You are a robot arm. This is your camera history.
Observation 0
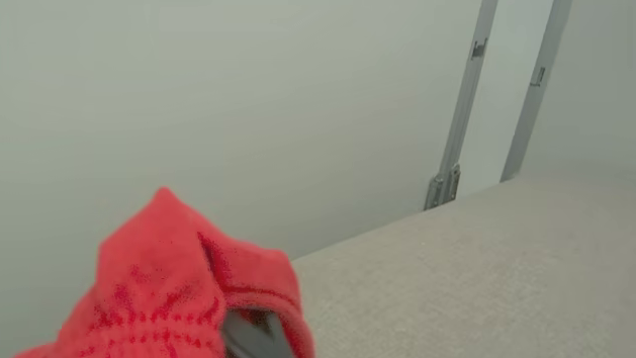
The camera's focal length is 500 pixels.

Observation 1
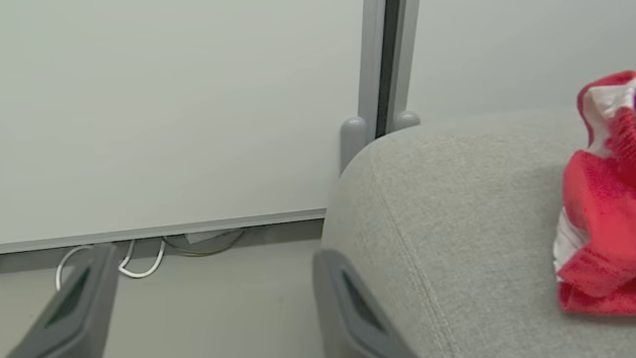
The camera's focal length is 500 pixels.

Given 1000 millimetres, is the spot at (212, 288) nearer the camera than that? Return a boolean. True
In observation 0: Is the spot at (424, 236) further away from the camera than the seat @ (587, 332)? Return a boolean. True
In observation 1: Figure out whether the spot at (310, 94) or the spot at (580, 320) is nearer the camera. The spot at (580, 320).
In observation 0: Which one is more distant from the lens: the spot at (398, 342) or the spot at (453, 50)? The spot at (453, 50).
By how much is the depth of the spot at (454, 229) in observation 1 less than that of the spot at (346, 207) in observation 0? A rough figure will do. 646 millimetres.
